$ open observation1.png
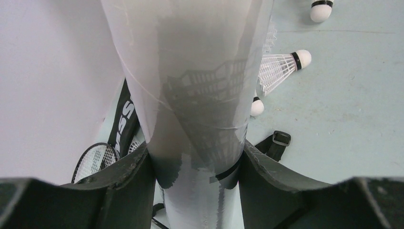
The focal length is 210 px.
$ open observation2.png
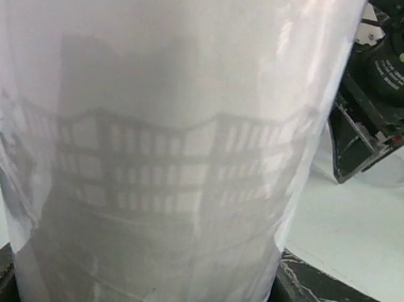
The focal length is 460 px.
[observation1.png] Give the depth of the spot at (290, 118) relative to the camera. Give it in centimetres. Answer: 28.4 centimetres.
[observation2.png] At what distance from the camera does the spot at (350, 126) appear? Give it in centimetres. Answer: 42.7 centimetres.
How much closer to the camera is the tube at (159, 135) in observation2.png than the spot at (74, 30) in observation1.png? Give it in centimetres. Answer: 48.7 centimetres.
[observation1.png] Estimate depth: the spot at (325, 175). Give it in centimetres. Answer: 24.0 centimetres.
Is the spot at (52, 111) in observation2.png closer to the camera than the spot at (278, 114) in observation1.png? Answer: Yes.
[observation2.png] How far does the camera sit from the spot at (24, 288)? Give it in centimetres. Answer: 8.4 centimetres.
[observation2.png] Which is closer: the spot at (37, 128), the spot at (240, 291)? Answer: The spot at (37, 128).
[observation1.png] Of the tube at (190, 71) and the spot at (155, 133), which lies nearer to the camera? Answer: The tube at (190, 71).
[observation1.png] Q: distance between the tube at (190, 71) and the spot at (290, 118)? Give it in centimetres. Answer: 25.1 centimetres.
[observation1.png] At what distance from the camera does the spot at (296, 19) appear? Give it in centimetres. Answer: 32.3 centimetres.
